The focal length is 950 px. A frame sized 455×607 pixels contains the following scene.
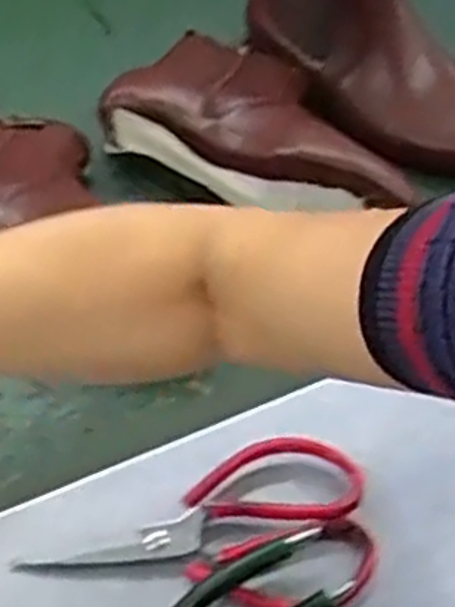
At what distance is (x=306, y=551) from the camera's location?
54.6 cm

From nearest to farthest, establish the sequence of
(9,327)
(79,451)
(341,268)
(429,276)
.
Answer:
(429,276) → (341,268) → (9,327) → (79,451)

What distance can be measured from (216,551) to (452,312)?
0.30 meters

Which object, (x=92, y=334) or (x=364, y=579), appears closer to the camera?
(x=92, y=334)

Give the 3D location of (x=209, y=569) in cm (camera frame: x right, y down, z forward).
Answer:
(-1.1, 15.3, 53.1)

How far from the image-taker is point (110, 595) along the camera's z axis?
0.53 metres

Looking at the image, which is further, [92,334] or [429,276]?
[92,334]

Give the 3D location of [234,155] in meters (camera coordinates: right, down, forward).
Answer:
(0.005, -0.107, 0.705)

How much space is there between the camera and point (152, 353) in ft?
1.34

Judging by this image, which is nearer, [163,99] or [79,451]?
[79,451]

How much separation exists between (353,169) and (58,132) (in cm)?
23.2

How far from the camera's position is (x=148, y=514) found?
1.792 feet

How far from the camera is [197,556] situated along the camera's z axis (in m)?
0.53

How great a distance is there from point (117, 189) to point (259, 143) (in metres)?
0.15

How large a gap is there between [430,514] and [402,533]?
2.1 cm

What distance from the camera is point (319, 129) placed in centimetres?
67.0

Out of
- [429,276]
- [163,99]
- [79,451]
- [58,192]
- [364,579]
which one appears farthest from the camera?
[163,99]

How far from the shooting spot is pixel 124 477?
21.98 inches

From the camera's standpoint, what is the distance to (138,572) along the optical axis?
0.53m

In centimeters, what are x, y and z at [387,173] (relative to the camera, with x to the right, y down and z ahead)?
(11.0, -8.8, 66.4)

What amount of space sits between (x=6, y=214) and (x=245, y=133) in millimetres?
182

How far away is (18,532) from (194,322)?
0.700ft

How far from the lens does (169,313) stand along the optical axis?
402 mm
